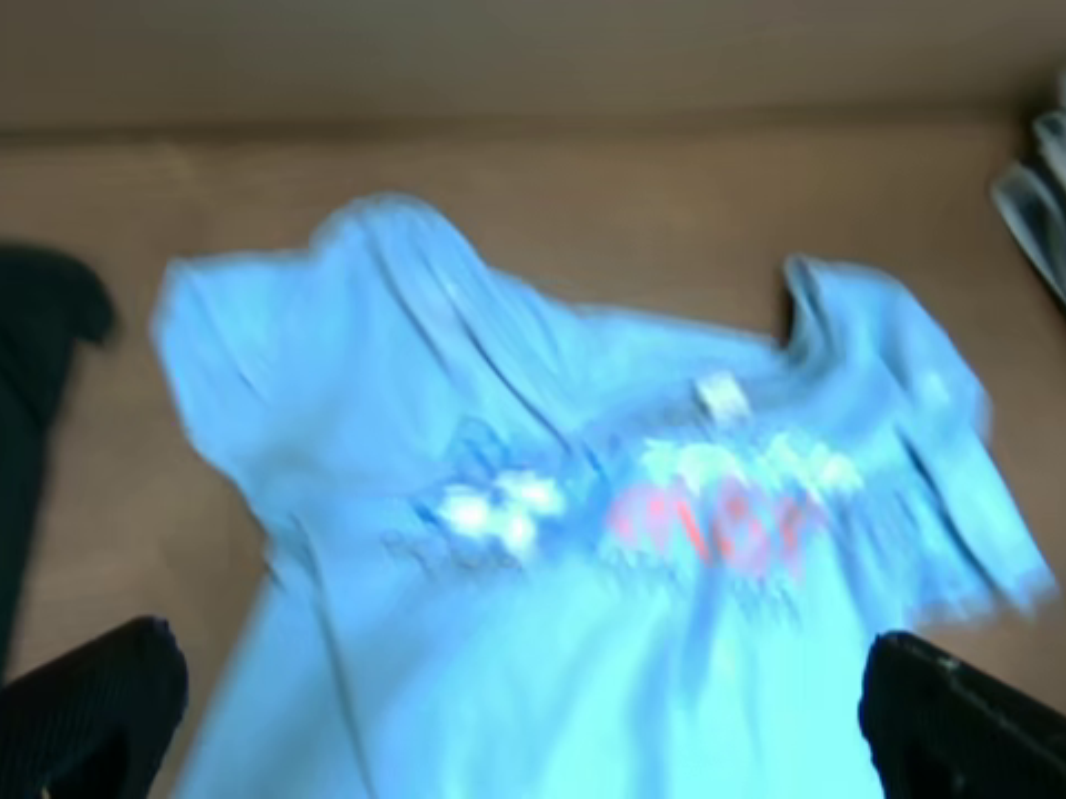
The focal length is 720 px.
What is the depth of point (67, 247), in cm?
42.9
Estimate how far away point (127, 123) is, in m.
0.41
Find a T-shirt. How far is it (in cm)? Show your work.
Pixel: (614, 509)
Edges: (247, 497), (1009, 497)
Apparent size = 1009 - 247 = 762 px
True size ≈ 51.1 cm
Distance = focal length × true size / apparent size = 720 × 51.1 / 762 = 48.3 cm
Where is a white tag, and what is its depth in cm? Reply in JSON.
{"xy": [722, 396], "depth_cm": 48.1}
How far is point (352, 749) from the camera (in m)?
0.40
